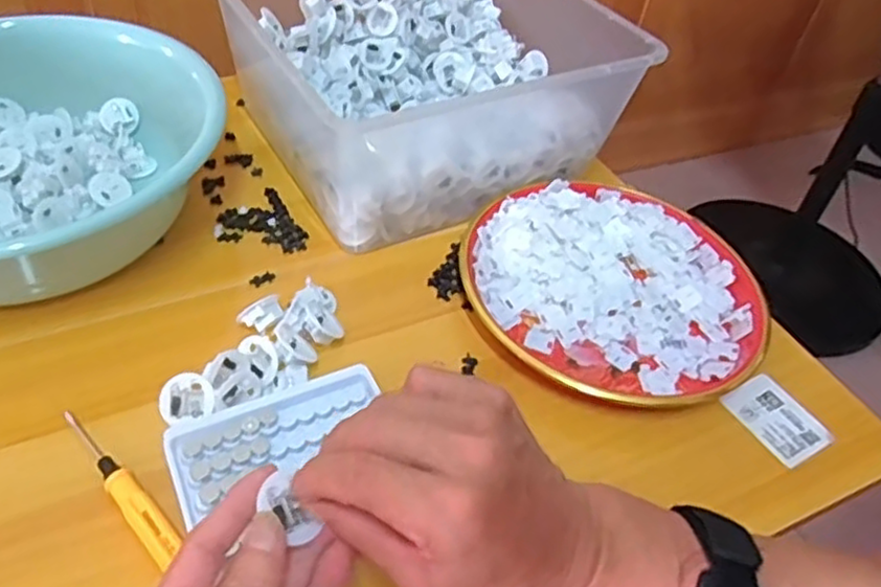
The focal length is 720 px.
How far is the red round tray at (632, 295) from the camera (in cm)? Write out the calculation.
Edge pixels: (473, 220), (760, 363)
Physical span ≈ 24.9 cm
Apparent span = sqrt((760 - 473)^2 + (363 - 220)^2) = 321 px
Distance = focal length * physical span / apparent span = 720 * 24.9 / 321 = 55.9 cm
